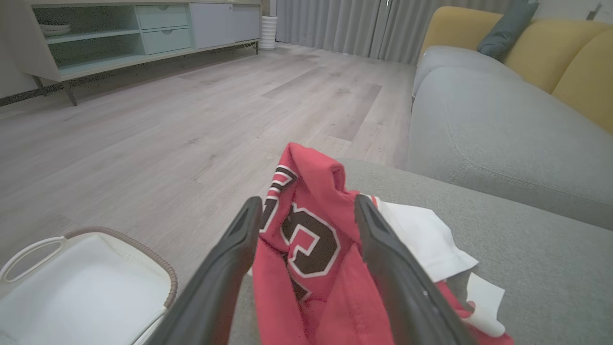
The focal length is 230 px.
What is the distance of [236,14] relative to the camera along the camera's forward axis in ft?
7.188

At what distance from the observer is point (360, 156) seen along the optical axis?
108.6 centimetres

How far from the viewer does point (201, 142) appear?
1.070m

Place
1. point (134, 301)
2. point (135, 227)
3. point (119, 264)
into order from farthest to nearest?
1. point (135, 227)
2. point (119, 264)
3. point (134, 301)

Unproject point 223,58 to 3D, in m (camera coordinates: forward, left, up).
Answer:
(2.443, 0.878, 1.315)

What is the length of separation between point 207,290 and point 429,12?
3757 mm

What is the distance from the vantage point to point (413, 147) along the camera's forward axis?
2.589 feet

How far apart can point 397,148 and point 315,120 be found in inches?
19.14

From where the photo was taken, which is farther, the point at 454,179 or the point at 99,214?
the point at 99,214

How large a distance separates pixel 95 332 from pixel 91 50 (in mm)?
1803

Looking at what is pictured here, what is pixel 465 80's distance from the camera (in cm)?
92.8

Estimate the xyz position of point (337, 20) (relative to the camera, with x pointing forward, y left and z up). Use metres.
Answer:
(3.167, -0.420, 2.230)

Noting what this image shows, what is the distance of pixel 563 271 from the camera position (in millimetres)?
213

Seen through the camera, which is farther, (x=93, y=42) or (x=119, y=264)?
(x=93, y=42)

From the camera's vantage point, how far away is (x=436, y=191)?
31.7 centimetres

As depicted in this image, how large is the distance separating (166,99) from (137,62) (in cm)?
36.3

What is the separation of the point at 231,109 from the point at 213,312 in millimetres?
1468

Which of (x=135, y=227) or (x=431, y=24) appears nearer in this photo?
(x=135, y=227)

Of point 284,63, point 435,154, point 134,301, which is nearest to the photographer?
point 134,301

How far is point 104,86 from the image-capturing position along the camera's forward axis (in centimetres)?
152.2

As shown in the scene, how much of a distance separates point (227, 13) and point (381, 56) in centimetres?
209.4

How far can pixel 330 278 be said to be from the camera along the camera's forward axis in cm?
14.7

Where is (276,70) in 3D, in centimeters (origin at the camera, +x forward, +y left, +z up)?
(219.3, 28.8, 105.4)
